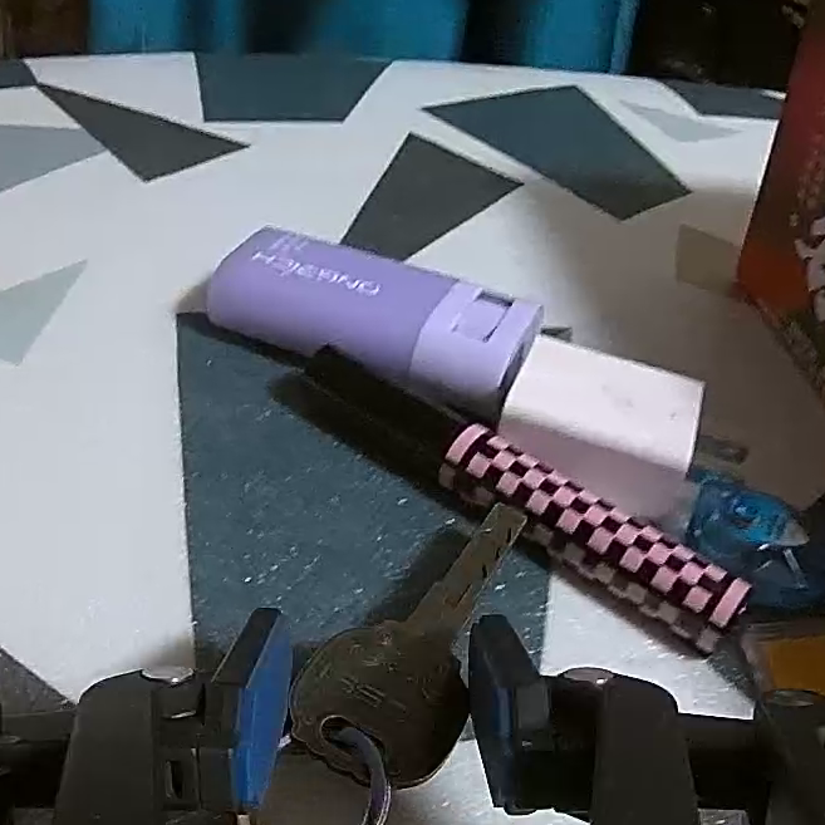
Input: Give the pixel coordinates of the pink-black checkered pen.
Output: (594, 538)
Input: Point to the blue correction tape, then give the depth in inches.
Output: (770, 544), 8.0 inches
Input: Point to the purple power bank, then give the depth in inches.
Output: (374, 305), 10.0 inches
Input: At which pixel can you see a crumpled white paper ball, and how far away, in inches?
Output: no crumpled white paper ball in this image
